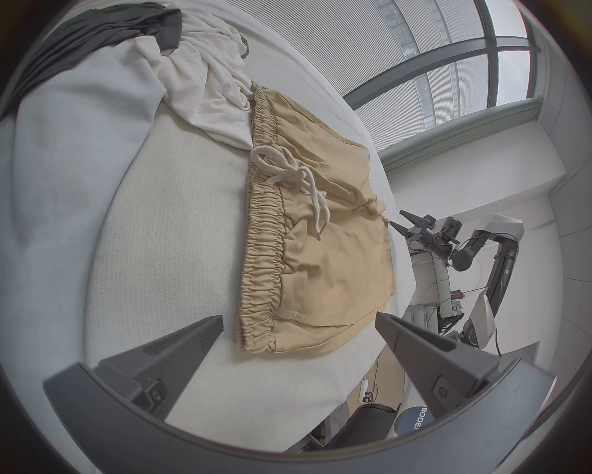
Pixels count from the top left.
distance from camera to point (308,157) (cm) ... 19.7
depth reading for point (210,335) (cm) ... 7.4
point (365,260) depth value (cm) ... 31.0
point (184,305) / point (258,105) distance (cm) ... 21.5
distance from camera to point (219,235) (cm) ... 11.4
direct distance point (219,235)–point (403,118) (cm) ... 188.4
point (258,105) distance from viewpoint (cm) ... 15.5
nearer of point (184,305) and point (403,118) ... point (184,305)
